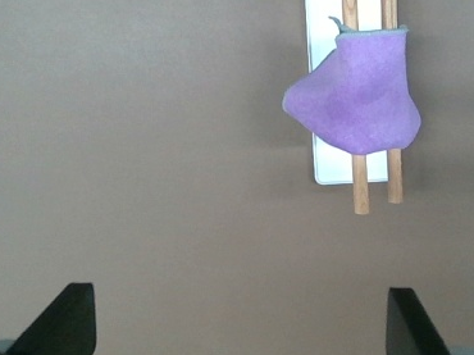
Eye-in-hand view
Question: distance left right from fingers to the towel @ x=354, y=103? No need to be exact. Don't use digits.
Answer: right by three inches

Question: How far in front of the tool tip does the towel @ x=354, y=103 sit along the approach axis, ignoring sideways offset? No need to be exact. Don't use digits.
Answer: twelve inches

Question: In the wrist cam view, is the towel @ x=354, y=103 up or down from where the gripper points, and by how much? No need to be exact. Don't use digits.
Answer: up by two inches

